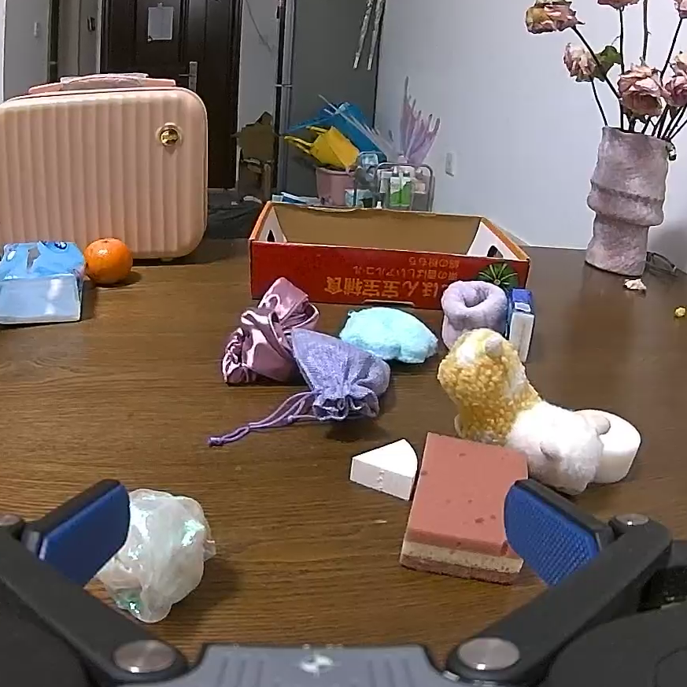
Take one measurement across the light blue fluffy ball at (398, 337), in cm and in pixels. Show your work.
Real size ≈ 8.7 cm
Edges: (349, 315), (434, 353)
Size in pixels = √((434 − 349)² + (353 − 315)²) = 93 px
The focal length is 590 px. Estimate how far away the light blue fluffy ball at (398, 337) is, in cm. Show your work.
Depth = focal length × real size ÷ size in pixels = 590 × 8.7 ÷ 93 = 55.2 cm
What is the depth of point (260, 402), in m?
0.479
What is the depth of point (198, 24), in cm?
435.6
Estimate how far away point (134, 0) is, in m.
4.157
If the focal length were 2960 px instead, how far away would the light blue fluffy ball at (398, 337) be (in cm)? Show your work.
Depth = focal length × real size ÷ size in pixels = 2960 × 8.7 ÷ 93 = 276.9 cm
